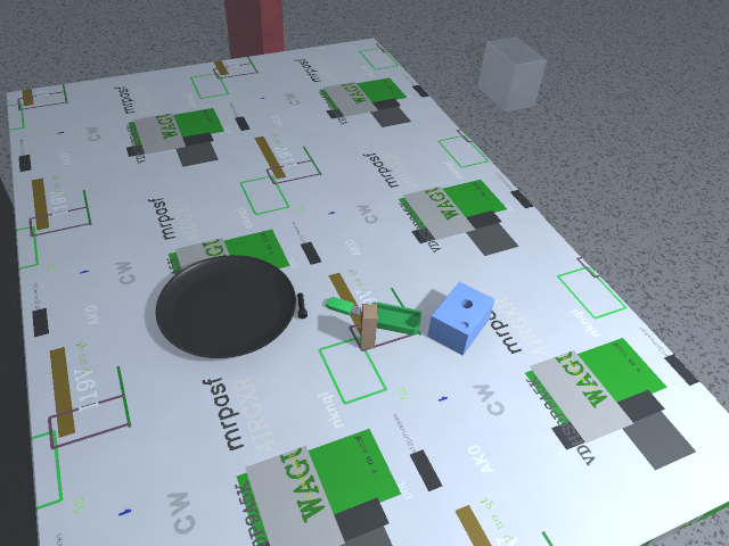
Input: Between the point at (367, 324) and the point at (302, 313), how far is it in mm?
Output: 100 millimetres.
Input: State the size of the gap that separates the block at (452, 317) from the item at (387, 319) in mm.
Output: 13 millimetres.
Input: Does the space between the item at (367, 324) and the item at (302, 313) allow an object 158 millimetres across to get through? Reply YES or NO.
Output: NO.
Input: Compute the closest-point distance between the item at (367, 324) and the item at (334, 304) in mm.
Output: 30 millimetres.
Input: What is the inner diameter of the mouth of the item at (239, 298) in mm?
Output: 175 millimetres.
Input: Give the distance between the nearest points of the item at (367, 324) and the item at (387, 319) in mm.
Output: 12 millimetres.
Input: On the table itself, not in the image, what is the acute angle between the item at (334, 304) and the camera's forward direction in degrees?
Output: 72°.
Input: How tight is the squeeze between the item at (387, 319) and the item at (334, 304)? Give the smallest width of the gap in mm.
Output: 11 millimetres.
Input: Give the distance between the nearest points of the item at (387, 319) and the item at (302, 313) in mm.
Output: 77 millimetres.
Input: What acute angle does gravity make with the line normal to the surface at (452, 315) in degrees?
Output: 0°.
